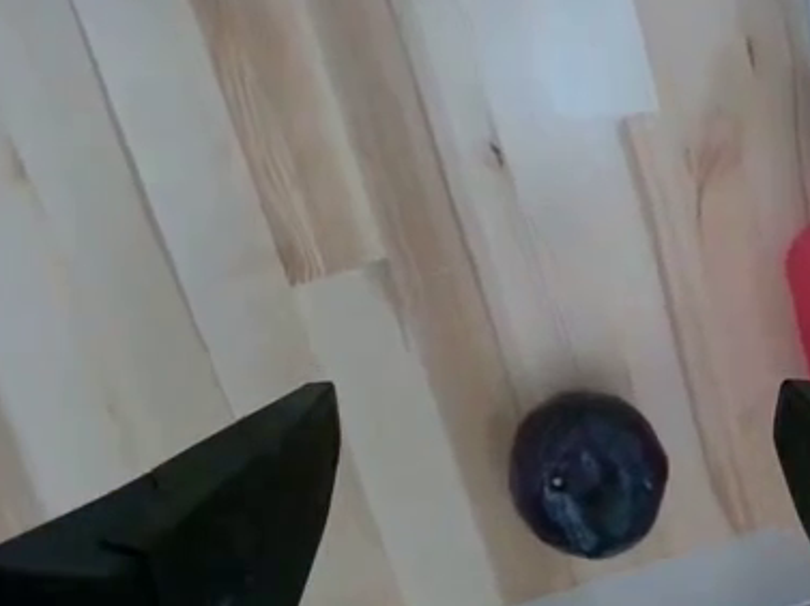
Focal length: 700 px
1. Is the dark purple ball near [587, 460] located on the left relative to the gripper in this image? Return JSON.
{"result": false}
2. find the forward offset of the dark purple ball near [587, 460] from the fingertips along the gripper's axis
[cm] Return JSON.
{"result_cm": 13.5}
